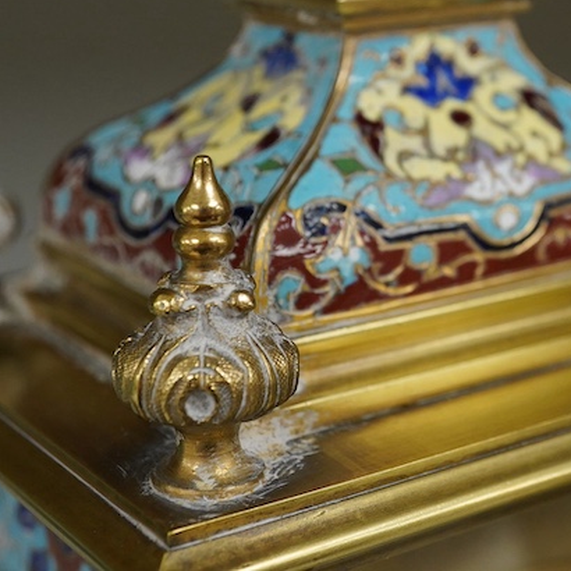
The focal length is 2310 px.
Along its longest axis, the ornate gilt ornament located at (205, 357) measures 0.048 m.
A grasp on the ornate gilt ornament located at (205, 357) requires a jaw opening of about 0.025 m.
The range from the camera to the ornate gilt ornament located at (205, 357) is 0.316 m.
